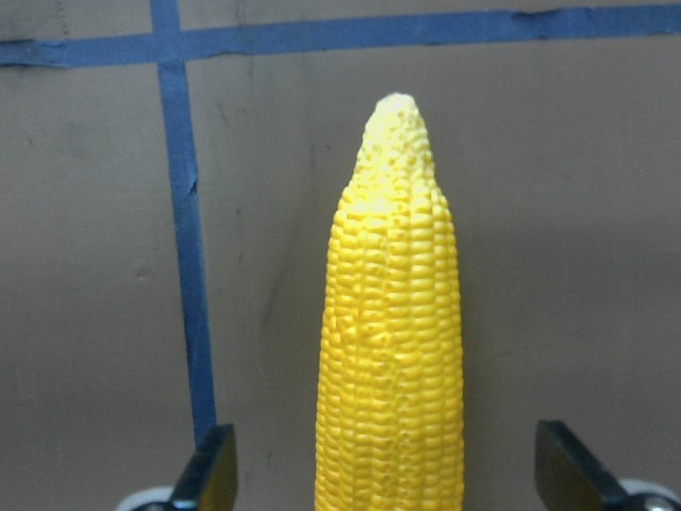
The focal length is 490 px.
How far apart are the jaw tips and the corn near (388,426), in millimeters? 15
